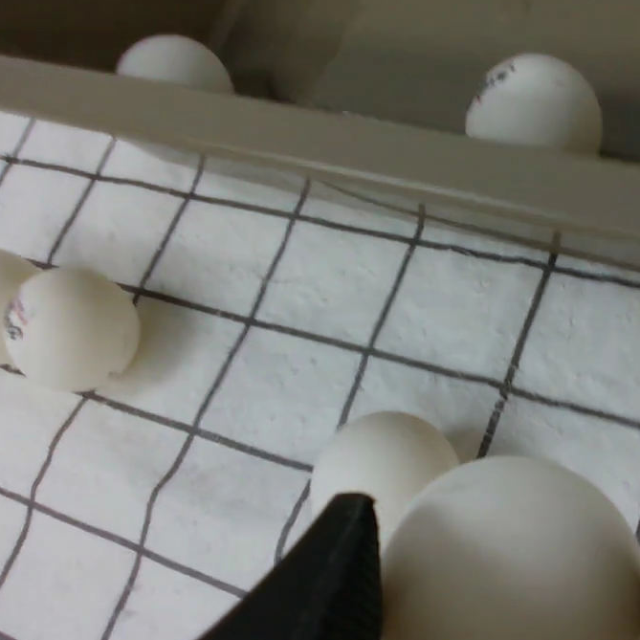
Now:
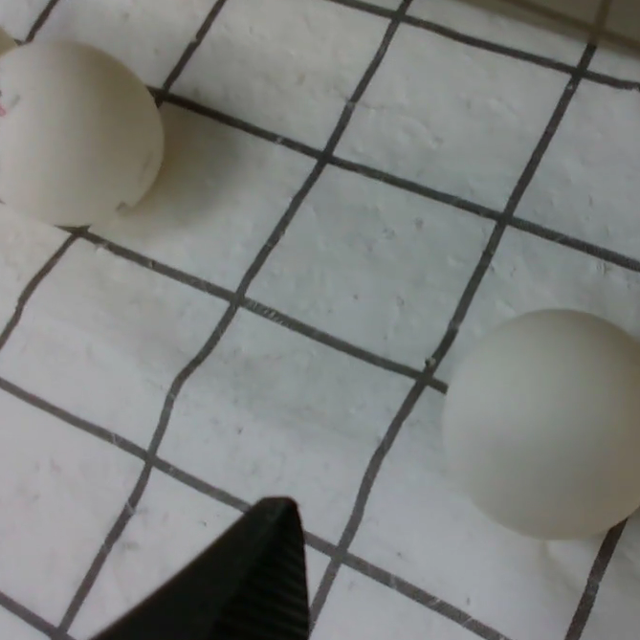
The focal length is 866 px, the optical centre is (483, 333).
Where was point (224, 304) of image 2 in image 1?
[185, 435]
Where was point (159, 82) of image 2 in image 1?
[137, 282]
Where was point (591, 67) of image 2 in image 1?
[422, 237]
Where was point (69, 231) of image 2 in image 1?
[81, 395]
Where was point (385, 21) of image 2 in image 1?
[285, 220]
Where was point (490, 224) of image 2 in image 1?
[359, 356]
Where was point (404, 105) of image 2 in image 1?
[300, 279]
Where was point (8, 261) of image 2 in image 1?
[41, 421]
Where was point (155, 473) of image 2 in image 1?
[144, 559]
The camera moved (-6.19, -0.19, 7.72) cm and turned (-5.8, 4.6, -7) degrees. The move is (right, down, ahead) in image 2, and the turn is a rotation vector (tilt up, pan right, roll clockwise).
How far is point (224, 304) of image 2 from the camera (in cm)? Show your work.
In image 1: (185, 435)
Lens distortion: small
Without the rotation = (185, 435) rotated by (5.8, -4.6, 7) degrees = (101, 307)
Parallax in x = 101 − 224 = -123 px
Pixels from centre = 101 − 483 = -382 px
Depth = (focal length × move right − pixels from centre × move ahead) / parallax = (866 × (-6.19) − (-382) × 7.72) / (-123) = (-5360.54 − (-2949.04)) / (-123) = -2411.5 / (-123) = 19.6 cm
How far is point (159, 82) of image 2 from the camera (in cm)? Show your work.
In image 1: (137, 282)
Lens distortion: small
Without the rotation = (137, 282) rotated by (5.8, -4.6, 7) degrees = (63, 141)
Parallax in x = 63 − 159 = -96 px
Pixels from centre = 63 − 483 = -420 px
Depth = (focal length × move right − pixels from centre × move ahead) / parallax = (866 × (-6.19) − (-420) × 7.72) / (-96) = (-5360.54 − (-3242.4)) / (-96) = -2118.14 / (-96) = 22.1 cm
